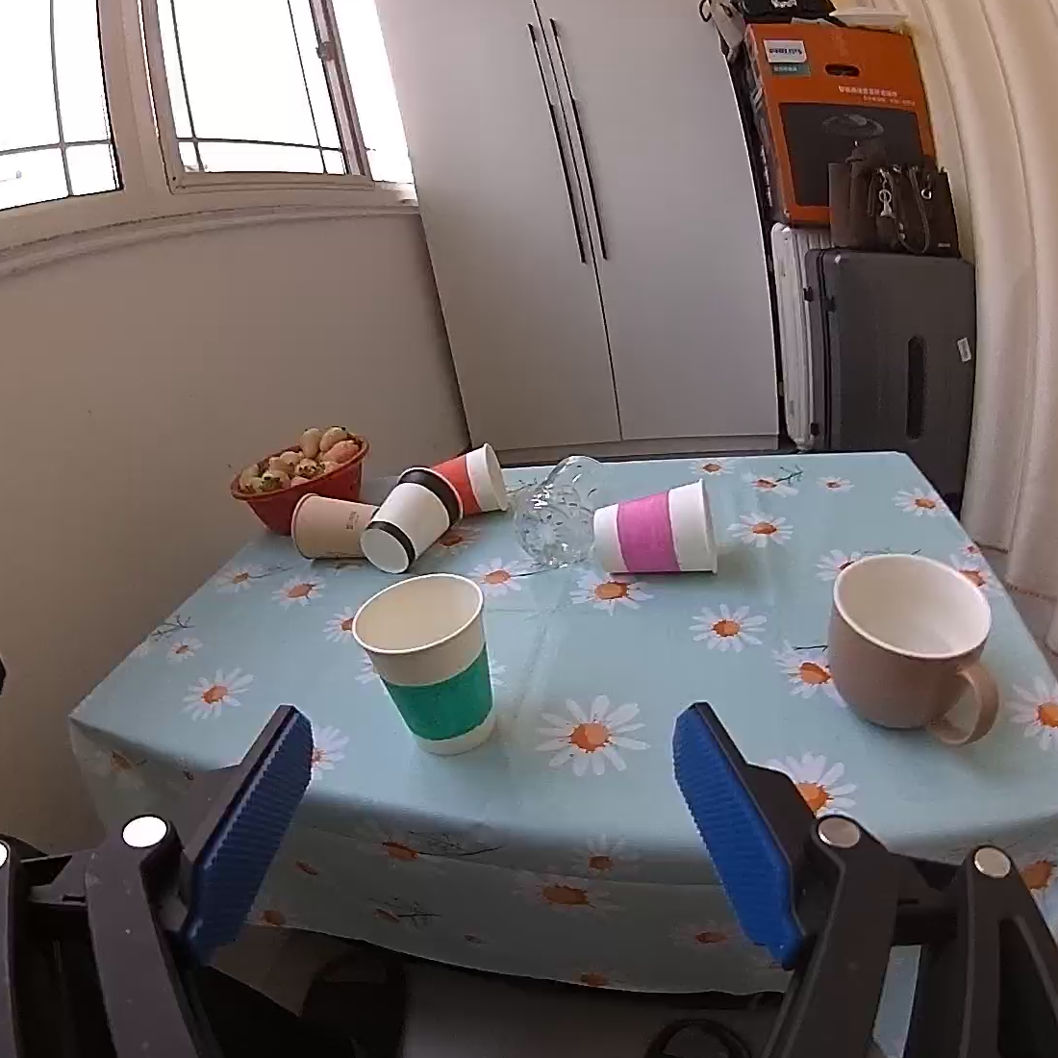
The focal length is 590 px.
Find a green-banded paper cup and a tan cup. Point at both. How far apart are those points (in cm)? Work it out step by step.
Green-banded paper cup: pixel (423, 679), depth ≈ 30.9 cm
Tan cup: pixel (909, 626), depth ≈ 29.7 cm
Gap in the image plane ≈ 29.6 cm
Depth gap = 30.9 − 29.7 = 1.2 cm
Total distance = √(gap in the image plane² + depth gap²) = √(29.6² + 1.2²) = 29.6 cm
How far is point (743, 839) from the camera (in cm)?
7.9
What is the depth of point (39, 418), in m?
0.63
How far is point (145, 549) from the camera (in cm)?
82.8
